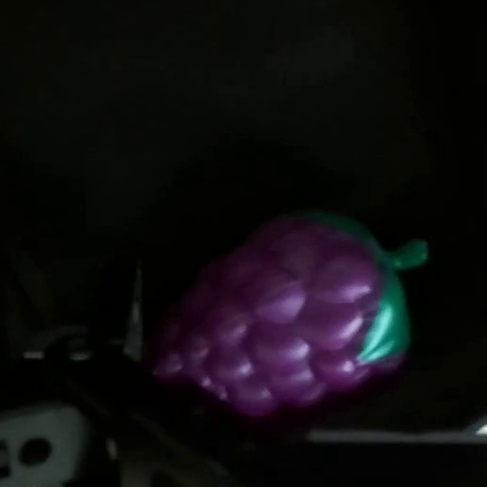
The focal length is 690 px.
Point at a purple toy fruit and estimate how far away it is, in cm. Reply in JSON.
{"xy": [284, 327], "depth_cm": 16.6}
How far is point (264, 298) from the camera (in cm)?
16.7
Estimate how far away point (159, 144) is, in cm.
17.9
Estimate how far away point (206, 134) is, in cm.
18.2
